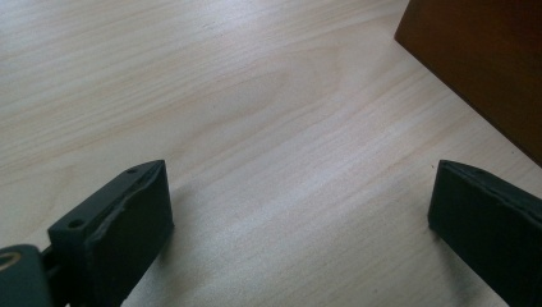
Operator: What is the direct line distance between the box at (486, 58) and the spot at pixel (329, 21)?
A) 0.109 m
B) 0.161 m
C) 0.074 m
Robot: C
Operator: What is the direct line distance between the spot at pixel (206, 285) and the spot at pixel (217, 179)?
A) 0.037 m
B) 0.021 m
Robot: A
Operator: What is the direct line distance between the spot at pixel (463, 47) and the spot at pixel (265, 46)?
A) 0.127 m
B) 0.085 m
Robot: B
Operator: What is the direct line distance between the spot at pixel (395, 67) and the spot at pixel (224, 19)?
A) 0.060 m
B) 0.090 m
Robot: B
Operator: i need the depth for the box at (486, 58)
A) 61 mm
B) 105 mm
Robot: B
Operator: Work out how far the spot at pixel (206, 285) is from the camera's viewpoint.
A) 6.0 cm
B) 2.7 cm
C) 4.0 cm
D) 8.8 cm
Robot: D
